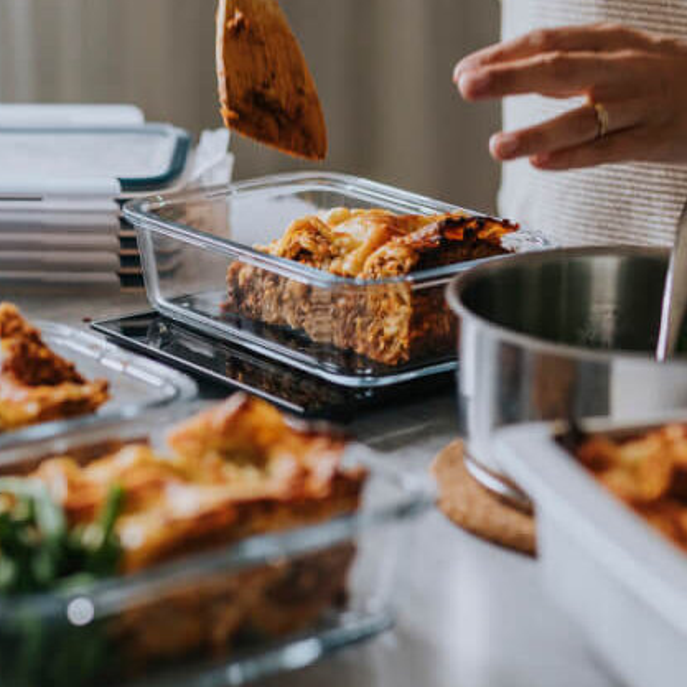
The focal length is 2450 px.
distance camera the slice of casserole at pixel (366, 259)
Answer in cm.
About 112.8 centimetres from the camera.

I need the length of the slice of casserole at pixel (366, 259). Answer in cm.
13.2 centimetres, roughly.

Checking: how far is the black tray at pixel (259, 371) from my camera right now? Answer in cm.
The black tray at pixel (259, 371) sits about 111.9 centimetres away.

